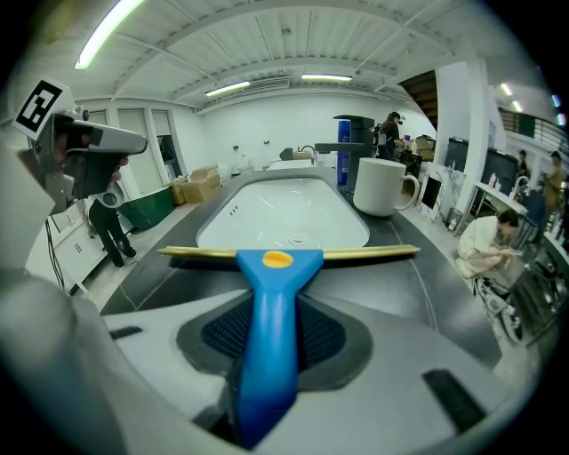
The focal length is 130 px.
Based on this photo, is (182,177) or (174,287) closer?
(174,287)

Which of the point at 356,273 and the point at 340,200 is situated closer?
the point at 356,273

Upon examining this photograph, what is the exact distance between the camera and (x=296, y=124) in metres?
3.701

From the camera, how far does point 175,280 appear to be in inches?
5.48

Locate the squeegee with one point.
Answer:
(268, 303)

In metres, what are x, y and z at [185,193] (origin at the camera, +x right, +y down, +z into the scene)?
(-2.159, -0.797, 2.760)

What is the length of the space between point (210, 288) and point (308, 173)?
1.733 feet

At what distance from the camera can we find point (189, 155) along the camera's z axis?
11.484 feet

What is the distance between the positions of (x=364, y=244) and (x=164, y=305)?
0.255 meters

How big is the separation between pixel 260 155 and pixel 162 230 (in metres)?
3.873

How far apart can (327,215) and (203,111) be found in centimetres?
546.7

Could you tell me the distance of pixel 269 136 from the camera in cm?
400.8

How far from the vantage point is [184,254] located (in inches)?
6.50

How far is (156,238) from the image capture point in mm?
1750

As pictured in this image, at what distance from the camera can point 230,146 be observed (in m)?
4.289

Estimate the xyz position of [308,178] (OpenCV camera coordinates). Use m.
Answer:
(0.123, -0.189, 0.494)

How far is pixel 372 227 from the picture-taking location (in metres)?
0.186

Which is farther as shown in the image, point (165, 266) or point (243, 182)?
point (243, 182)
